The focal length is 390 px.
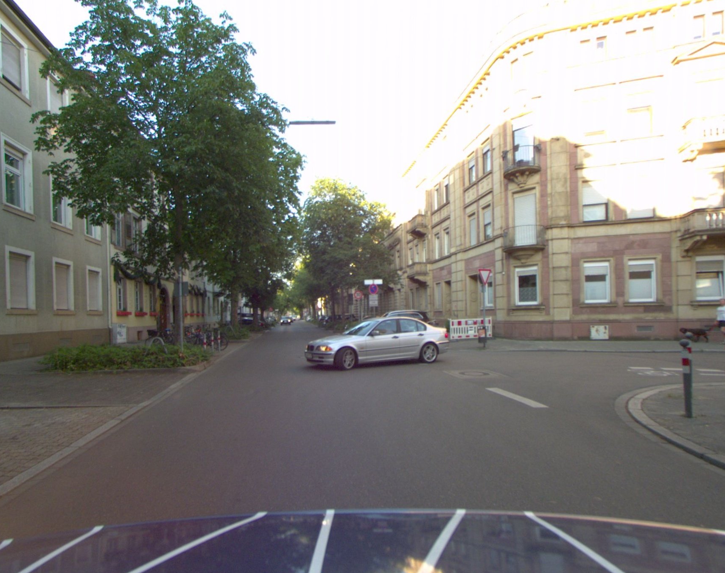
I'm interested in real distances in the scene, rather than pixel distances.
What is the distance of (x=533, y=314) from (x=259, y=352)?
1268 cm

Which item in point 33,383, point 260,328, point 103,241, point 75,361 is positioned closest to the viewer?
point 33,383

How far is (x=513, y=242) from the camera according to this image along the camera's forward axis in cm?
1925

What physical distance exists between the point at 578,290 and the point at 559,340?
2363 millimetres

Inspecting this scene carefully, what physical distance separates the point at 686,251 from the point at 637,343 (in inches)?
161

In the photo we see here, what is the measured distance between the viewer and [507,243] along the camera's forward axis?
19482 mm

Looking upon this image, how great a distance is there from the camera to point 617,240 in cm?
1781

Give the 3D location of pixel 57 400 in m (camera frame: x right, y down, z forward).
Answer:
(-6.28, 2.33, 7.28)

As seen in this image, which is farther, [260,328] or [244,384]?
[260,328]

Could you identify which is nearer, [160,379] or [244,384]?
[244,384]

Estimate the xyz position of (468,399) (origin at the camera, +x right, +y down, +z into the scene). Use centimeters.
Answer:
(194, 210, 717)

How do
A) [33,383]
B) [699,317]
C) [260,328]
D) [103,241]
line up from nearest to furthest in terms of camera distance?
[33,383], [699,317], [103,241], [260,328]

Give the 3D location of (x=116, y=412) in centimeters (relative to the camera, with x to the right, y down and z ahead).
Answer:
(-447, 227, 648)

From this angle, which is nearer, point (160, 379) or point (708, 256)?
point (160, 379)

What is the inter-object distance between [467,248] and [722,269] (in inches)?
426

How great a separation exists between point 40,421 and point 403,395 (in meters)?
6.39

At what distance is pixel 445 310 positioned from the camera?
27158mm

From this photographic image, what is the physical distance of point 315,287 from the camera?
51.7 metres

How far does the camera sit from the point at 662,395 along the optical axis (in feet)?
25.5

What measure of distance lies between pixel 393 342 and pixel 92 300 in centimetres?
1526

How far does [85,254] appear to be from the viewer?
55.0 ft

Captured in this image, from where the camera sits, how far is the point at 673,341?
1702 centimetres

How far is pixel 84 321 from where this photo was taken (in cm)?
1631
